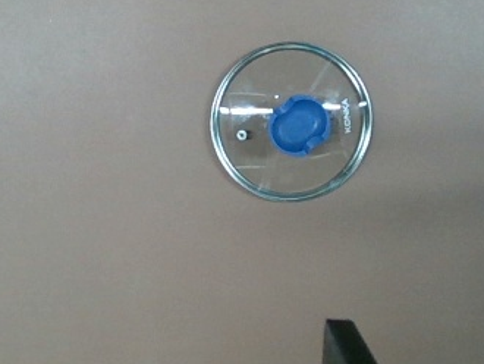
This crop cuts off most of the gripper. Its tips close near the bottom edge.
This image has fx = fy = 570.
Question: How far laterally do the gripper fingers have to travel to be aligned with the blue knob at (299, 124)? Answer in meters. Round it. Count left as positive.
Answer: -0.11

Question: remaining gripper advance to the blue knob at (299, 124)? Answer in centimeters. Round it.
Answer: 40

